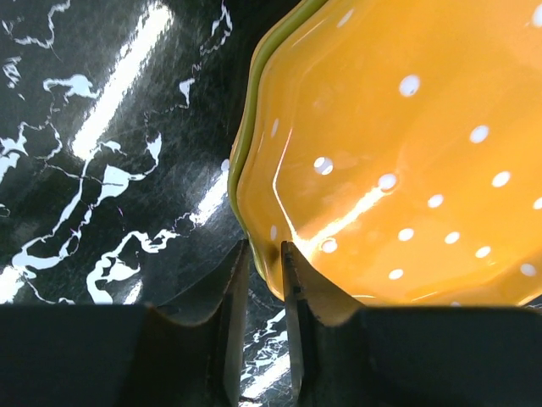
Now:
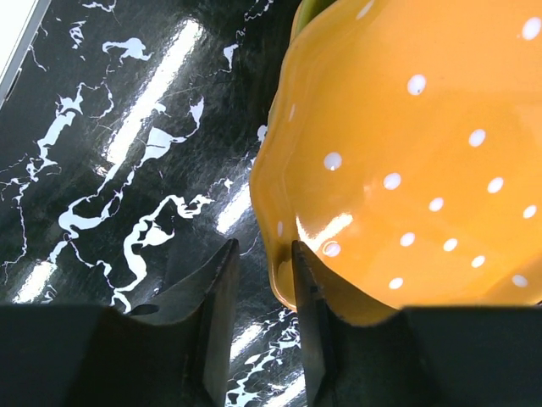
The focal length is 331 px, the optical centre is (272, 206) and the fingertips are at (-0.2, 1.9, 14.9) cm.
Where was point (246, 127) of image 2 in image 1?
[209, 162]
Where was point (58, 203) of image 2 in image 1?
[10, 245]
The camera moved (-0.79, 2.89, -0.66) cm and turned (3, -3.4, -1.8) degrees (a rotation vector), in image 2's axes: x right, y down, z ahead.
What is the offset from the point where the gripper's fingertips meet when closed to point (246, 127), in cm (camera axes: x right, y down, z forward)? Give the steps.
In image 1: (209, 162)
Lens distortion: small
Without the rotation = (209, 162) rotated by (-3, 3.4, 1.8) degrees = (231, 178)
Parallax in y = 178 - 127 = 51 px
Pixels from centre = 178 - 206 = -28 px
Depth = (focal length × move down - pixels from centre × move ahead) / parallax = (331 × 2.89 - (-28) × (-0.66)) / 51 = (956.59 - 18.48) / 51 = 938.11 / 51 = 18.4 cm
Right of the camera = (x - centre x) × depth / focal length = (246 - 272) × 18.4 / 331 = -1.4 cm
Down from the camera = (y - centre y) × depth / focal length = (127 - 206) × 18.4 / 331 = -4.4 cm
Offset = (right, down, depth) - fingertips = (-1.4, -4.4, 18.4) - (-0.2, 1.9, 14.9) = (-1.2, -6.3, 3.5) cm
Between the fingers? no
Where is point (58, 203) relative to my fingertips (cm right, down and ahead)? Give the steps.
In image 1: (10, 245)
Lens distortion: small
Without the rotation = (10, 245) rotated by (-3, 3.4, 1.8) degrees = (38, 253)
Parallax in y = 253 - 203 = 50 px
Pixels from centre = 253 - 206 = 47 px
Depth = (focal length × move down - pixels from centre × move ahead) / parallax = (331 × 2.89 - 47 × (-0.66)) / 50 = (956.59 - (-31.02)) / 50 = 987.61 / 50 = 19.8 cm
Right of the camera = (x - centre x) × depth / focal length = (58 - 272) × 19.8 / 331 = -12.8 cm
Down from the camera = (y - centre y) × depth / focal length = (203 - 206) × 19.8 / 331 = -0.2 cm
Offset = (right, down, depth) - fingertips = (-12.8, -0.2, 19.8) - (-0.2, 1.9, 14.9) = (-12.6, -2.1, 4.9) cm
Between the fingers? no
